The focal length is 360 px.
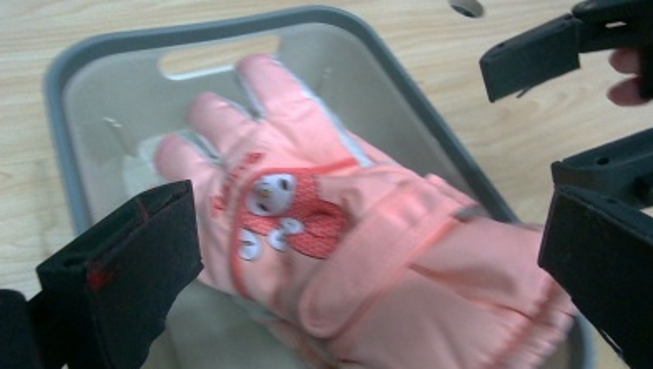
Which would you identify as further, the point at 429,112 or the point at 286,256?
the point at 429,112

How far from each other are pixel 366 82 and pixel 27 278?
0.248m

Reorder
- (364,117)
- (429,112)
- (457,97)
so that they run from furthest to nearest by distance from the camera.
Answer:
(457,97)
(364,117)
(429,112)

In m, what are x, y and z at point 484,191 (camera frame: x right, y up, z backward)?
(0.089, -0.004, -0.201)

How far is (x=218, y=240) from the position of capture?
0.151 meters

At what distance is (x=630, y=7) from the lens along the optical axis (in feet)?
0.445

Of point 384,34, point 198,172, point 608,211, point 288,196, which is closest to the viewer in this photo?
point 608,211

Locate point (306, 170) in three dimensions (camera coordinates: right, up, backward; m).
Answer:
(-0.008, 0.006, -0.147)

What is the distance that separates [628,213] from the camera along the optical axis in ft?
0.226

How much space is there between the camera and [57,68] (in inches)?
7.31

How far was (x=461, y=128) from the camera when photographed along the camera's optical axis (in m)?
0.342

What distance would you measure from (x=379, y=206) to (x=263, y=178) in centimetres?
4.9

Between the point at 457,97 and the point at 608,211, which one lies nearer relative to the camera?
the point at 608,211

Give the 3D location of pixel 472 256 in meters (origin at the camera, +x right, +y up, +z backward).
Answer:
(0.049, -0.024, -0.119)

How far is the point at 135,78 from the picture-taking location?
0.743ft

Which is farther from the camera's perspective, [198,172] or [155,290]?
[198,172]

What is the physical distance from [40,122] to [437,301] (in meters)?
0.300

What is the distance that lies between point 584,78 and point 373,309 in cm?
45.1

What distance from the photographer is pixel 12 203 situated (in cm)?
23.4

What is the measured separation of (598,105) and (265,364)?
440mm

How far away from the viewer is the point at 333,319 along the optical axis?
126 millimetres

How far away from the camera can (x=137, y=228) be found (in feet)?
0.226

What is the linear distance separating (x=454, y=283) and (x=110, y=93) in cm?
22.1
